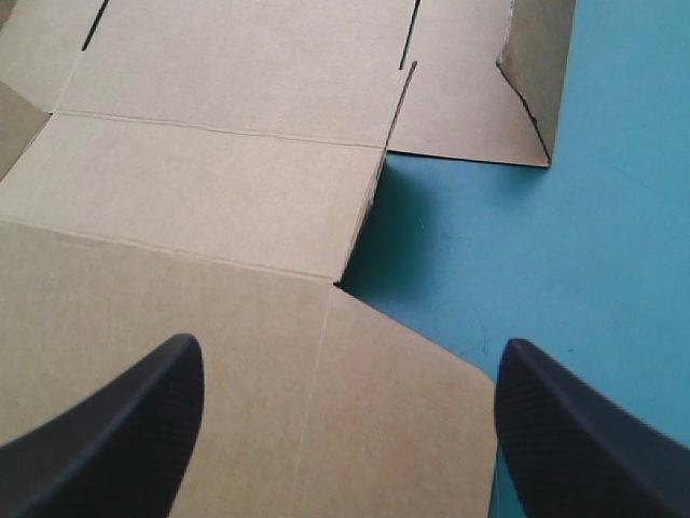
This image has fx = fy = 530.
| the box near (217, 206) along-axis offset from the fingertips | 0.24 m |
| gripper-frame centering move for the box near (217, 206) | 0.09 m to the left, 0.04 m down |
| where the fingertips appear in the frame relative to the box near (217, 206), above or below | below |
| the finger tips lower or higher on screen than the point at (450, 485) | higher |
